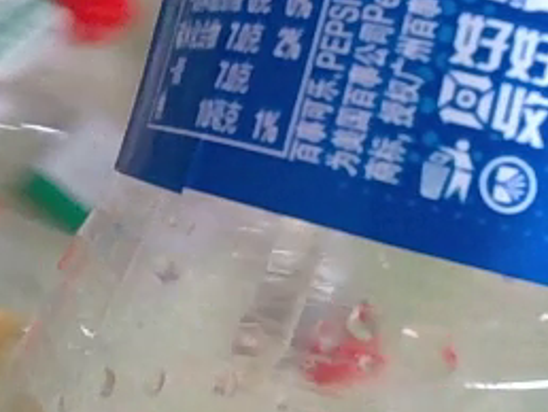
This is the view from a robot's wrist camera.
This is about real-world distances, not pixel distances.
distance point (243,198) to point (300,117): 0.008 meters.
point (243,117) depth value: 0.064 meters.
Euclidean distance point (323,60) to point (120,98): 0.288 meters.
